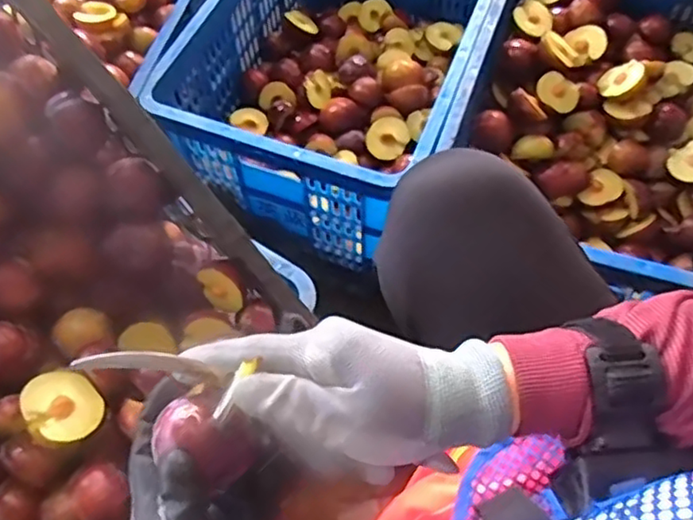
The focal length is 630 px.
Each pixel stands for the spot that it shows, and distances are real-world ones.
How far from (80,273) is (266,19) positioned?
0.616 metres

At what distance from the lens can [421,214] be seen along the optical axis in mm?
517

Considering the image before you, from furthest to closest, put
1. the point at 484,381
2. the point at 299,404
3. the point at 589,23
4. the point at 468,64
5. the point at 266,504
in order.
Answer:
the point at 589,23 → the point at 468,64 → the point at 266,504 → the point at 484,381 → the point at 299,404

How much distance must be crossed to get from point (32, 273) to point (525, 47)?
0.674m

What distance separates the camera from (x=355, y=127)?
0.949 meters

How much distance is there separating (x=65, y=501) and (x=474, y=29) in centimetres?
70.0

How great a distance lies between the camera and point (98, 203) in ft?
1.661

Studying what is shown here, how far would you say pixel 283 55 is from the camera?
102.7 cm

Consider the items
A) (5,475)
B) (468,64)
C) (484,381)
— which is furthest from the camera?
(468,64)

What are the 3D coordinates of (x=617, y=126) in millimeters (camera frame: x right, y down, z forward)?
(367, -182, 871)

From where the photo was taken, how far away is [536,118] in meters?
0.840

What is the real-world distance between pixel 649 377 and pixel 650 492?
2.27 inches

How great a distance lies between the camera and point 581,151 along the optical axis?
2.843 ft

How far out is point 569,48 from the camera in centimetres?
86.3

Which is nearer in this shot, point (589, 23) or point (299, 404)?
point (299, 404)

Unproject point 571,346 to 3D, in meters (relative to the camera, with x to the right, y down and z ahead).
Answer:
(0.114, 0.043, 0.330)

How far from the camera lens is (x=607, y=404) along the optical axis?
324 mm

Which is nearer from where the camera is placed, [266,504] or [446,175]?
[266,504]

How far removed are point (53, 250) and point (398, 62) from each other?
0.609 meters

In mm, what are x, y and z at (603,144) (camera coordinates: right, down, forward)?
(350, -159, 874)

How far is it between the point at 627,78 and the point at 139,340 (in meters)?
0.704

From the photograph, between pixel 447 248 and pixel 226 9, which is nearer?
pixel 447 248

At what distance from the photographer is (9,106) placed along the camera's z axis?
0.463m
